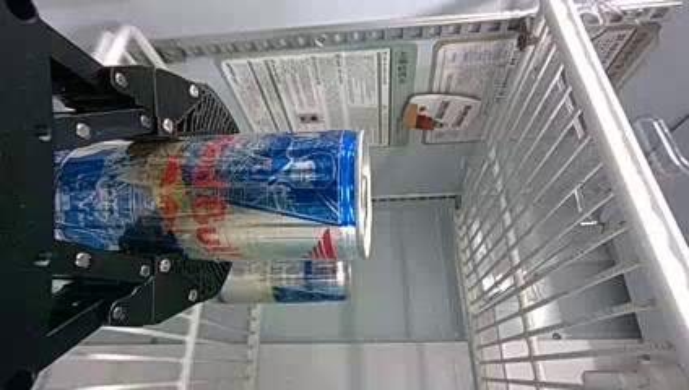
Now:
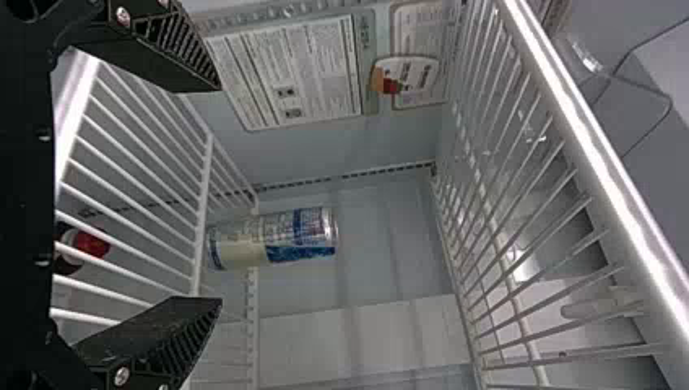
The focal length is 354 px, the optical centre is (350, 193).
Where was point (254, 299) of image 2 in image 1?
[256, 323]
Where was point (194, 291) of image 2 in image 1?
[193, 329]
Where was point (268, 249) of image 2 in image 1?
[276, 290]
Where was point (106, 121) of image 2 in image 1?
hidden
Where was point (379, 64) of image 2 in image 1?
[414, 100]
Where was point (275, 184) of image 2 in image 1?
hidden
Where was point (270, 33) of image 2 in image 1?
[298, 60]
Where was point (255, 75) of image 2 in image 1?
[278, 99]
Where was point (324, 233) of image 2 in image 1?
[336, 278]
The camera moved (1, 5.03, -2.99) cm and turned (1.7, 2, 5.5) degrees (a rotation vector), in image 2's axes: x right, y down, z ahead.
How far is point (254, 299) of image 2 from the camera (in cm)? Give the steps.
In image 1: (256, 323)
Lens distortion: small
Without the rotation = (256, 323) rotated by (-1.7, -2, -5.5) degrees = (255, 346)
Parallax in y = 346 - 299 = 47 px
Pixels from centre = 346 - 193 = 153 px
Depth = (focal length × move down - pixels from centre × move ahead) / parallax = (354 × 5.03 - 153 × (-2.99)) / 47 = (1780.62 - (-457.47)) / 47 = 2238.09 / 47 = 47.6 cm
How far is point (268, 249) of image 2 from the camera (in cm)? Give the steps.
In image 1: (276, 290)
Lens distortion: small
Without the rotation = (276, 290) rotated by (-1.7, -2, -5.5) degrees = (273, 310)
Parallax in y = 310 - 249 = 61 px
Pixels from centre = 310 - 193 = 117 px
Depth = (focal length × move down - pixels from centre × move ahead) / parallax = (354 × 5.03 - 117 × (-2.99)) / 61 = (1780.62 - (-349.83)) / 61 = 2130.45 / 61 = 34.9 cm
